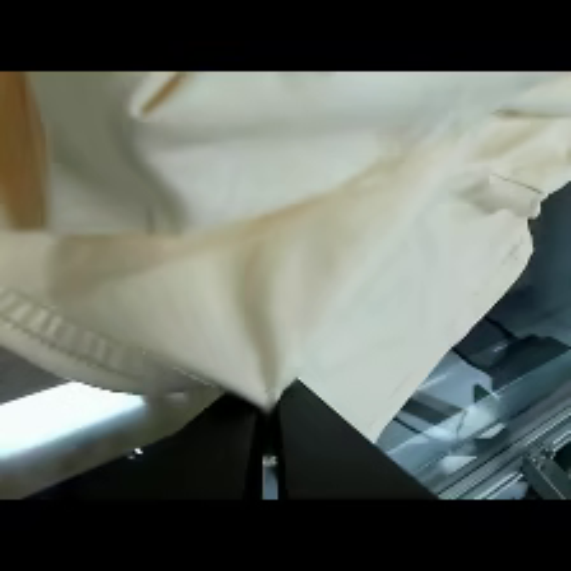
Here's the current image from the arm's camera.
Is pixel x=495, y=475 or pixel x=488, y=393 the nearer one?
pixel x=488, y=393
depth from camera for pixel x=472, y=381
16.1 inches
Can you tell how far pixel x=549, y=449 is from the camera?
21.2 inches
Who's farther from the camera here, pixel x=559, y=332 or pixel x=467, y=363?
pixel x=559, y=332
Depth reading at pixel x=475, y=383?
16.3 inches
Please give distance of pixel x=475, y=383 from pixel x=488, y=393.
1.1 inches
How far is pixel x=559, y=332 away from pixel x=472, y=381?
3.9 inches
